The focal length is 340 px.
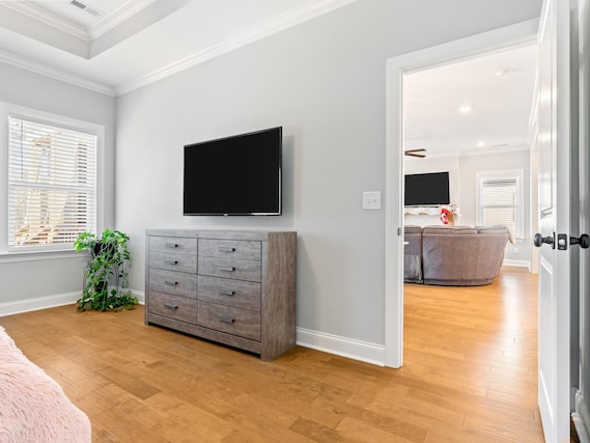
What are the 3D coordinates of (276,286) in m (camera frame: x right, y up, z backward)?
(-0.13, -0.46, -2.43)

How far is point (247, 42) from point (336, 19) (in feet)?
2.91

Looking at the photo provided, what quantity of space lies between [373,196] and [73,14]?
320 centimetres

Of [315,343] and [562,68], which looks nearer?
[562,68]

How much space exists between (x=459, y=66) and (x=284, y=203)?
8.24 feet

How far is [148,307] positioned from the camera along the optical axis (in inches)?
123

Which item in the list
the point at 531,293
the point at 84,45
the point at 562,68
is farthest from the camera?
the point at 531,293

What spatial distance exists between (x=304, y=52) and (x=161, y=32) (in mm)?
1336

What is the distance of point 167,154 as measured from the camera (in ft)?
12.2

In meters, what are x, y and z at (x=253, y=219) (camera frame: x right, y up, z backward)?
(-0.36, 0.02, -2.97)

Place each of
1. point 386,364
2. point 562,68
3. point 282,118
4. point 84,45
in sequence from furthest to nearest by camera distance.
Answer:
point 84,45
point 282,118
point 386,364
point 562,68

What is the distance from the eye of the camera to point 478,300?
165 inches

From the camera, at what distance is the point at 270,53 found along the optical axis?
289 cm

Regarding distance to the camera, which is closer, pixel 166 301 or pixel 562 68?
pixel 562 68

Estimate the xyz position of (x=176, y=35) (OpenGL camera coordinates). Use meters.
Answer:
(-1.06, 1.66, -3.05)

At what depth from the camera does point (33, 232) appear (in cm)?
361

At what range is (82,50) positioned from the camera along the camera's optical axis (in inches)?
136

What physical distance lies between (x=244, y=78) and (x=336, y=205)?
1485mm

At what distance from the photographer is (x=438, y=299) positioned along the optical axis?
4244mm

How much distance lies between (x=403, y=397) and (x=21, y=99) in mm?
4366

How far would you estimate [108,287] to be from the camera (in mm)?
4001

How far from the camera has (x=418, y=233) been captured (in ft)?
17.5

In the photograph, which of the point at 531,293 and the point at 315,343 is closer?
the point at 315,343
